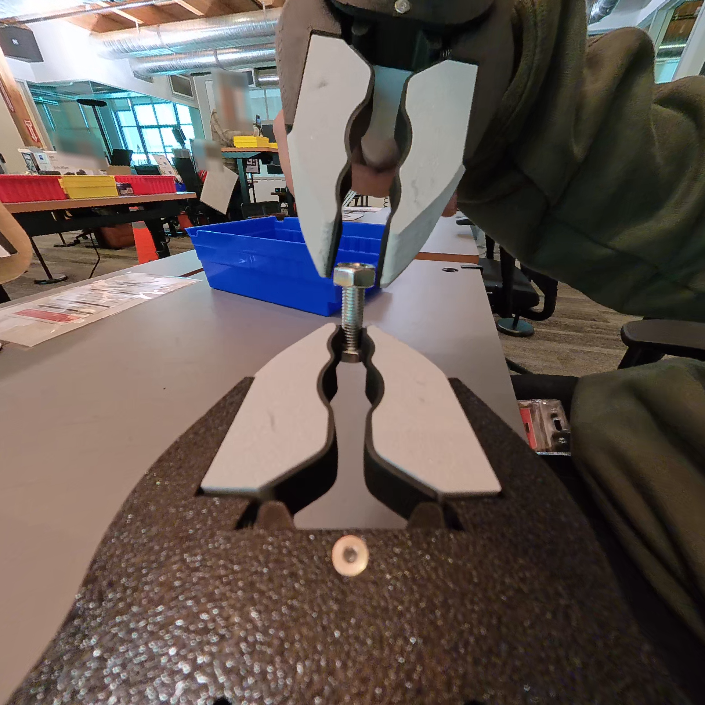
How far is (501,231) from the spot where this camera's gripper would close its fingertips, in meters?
0.185

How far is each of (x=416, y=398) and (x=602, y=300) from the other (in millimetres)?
272

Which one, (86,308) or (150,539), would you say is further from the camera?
(86,308)

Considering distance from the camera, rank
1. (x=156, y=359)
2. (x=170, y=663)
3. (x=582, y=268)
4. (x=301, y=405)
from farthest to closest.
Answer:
1. (x=156, y=359)
2. (x=582, y=268)
3. (x=301, y=405)
4. (x=170, y=663)

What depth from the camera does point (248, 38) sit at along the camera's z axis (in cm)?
482.1

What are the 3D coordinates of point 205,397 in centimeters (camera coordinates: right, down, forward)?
(-13.8, 4.2, 27.6)

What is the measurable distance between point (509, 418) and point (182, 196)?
8.055 feet

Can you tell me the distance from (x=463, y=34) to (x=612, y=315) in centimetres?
266.9

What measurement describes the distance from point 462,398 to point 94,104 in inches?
303.94

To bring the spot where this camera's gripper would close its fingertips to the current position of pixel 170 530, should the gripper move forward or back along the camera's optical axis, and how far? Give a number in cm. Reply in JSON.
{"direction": "back", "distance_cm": 8.7}

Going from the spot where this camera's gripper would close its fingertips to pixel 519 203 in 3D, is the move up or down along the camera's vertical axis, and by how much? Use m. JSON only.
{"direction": "up", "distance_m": 0.104}

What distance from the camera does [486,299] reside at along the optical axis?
0.496 metres

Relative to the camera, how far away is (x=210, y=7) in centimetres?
455.5

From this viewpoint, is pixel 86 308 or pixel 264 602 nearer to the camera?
pixel 264 602

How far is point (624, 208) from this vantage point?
0.213 metres

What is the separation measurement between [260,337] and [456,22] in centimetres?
32.6

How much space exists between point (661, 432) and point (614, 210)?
164mm

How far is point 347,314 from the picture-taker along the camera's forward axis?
127mm

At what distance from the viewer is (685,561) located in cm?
16.8

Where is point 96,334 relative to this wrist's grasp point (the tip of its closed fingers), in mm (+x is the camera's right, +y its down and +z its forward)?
(-333, -13, 242)

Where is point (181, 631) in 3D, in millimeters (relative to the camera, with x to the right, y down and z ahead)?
(-24, 39, 41)

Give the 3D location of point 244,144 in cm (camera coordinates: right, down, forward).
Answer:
(-107.4, -206.5, 293.6)

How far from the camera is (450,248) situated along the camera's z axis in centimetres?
79.0

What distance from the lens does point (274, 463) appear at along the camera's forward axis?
6.8 centimetres

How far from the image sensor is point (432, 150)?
11.5 cm

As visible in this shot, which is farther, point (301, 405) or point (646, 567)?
point (646, 567)

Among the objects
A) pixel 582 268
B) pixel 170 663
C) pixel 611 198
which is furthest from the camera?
pixel 582 268
